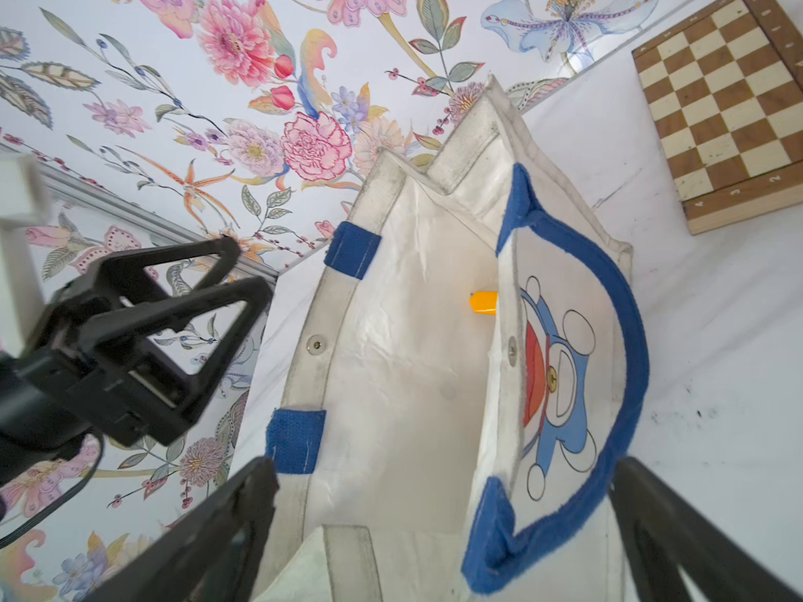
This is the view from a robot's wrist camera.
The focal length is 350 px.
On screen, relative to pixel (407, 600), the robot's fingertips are higher.
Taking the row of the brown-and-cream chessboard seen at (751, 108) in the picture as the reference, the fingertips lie below it.
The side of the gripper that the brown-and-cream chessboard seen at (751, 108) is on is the right.
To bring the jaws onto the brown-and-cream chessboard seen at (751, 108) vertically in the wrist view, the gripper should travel 0.080 metres up.
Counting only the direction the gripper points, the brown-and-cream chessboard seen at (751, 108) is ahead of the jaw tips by 0.284 metres.
